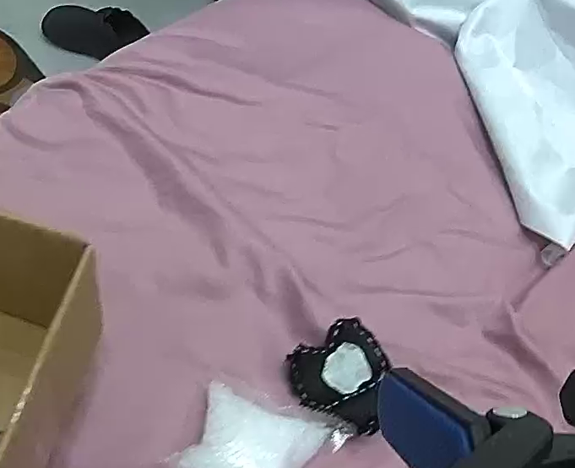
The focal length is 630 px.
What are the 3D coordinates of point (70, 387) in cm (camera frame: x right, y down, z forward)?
(-10.2, 7.4, 28.1)

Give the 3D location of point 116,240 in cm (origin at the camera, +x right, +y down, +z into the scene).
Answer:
(-10.6, 0.4, 38.1)

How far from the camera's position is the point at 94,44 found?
1141 mm

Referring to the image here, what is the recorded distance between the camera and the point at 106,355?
33.5 cm

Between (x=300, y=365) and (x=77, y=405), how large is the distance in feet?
0.408

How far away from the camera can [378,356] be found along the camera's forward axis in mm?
351

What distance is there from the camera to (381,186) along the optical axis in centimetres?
46.6

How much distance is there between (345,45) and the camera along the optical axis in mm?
566

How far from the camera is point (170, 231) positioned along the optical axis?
39.0cm

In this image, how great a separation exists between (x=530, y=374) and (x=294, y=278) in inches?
6.85

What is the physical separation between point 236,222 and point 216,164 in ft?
0.210

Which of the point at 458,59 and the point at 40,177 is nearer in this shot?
the point at 40,177

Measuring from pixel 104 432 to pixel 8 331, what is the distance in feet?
0.257

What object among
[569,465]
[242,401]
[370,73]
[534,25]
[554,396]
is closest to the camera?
[569,465]

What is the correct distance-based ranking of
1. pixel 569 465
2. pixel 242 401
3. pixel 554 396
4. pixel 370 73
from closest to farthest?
1. pixel 569 465
2. pixel 242 401
3. pixel 554 396
4. pixel 370 73

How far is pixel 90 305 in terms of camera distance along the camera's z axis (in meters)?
0.283

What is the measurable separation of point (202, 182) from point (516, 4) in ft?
1.407

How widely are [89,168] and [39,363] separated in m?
0.207

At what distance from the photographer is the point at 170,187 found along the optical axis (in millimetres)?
408

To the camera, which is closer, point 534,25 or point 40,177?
point 40,177

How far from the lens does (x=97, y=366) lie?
1.083 ft

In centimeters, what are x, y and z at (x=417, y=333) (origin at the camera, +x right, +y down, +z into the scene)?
(8.4, 6.2, 39.2)
